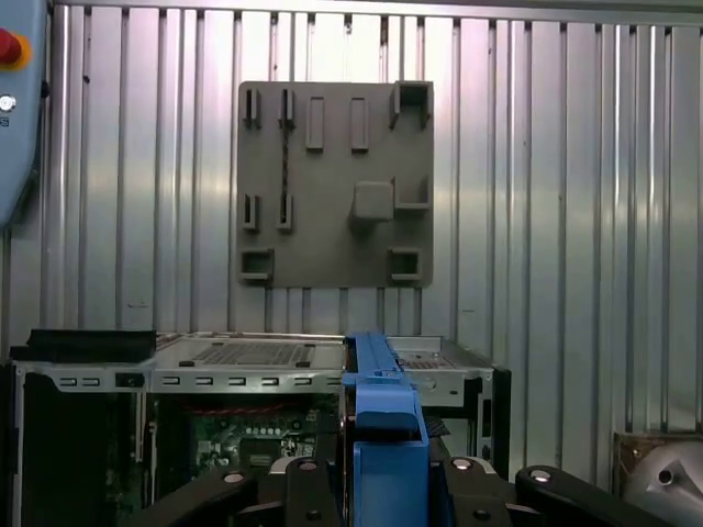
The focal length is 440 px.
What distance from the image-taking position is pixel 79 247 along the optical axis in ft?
1.514

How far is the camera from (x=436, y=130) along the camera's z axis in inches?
18.66

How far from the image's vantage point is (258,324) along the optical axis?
0.464m

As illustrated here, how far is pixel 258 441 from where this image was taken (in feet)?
1.468

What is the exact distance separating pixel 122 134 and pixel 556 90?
1.567 ft

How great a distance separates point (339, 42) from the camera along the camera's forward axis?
47.2 cm

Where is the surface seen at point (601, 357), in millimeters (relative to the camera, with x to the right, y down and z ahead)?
(278, 97, 476)

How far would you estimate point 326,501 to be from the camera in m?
0.094

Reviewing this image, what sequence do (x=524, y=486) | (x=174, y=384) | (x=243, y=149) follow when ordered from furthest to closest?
1. (x=243, y=149)
2. (x=174, y=384)
3. (x=524, y=486)

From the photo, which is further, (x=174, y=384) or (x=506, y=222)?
(x=506, y=222)

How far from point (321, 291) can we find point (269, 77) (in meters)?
0.239

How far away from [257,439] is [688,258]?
509 millimetres

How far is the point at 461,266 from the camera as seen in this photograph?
472 millimetres

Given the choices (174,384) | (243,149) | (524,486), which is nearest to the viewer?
(524,486)

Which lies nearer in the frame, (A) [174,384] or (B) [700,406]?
(A) [174,384]

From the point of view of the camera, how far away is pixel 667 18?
1.584 ft

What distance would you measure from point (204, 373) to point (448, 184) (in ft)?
1.044

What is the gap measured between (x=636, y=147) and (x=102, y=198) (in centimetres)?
58.8

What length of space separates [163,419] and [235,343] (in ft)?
0.302

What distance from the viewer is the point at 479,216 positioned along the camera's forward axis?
1.555ft

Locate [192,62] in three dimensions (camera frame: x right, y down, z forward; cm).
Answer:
(-16.9, -22.4, 46.5)

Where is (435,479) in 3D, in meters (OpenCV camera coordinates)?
(0.024, 0.059, 0.122)

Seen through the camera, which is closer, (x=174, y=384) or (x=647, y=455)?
(x=174, y=384)
